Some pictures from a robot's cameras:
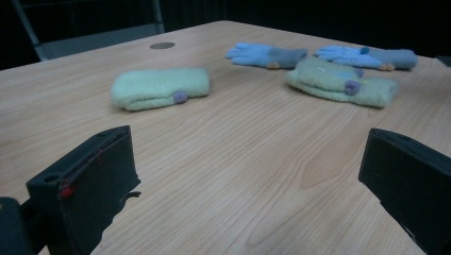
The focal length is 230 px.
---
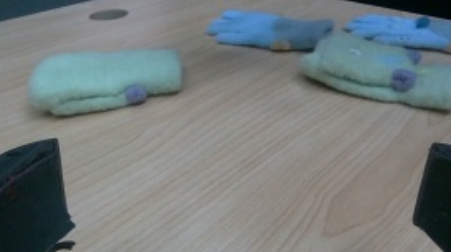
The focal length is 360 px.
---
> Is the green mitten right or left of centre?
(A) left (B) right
A
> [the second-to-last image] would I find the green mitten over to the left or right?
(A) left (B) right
A
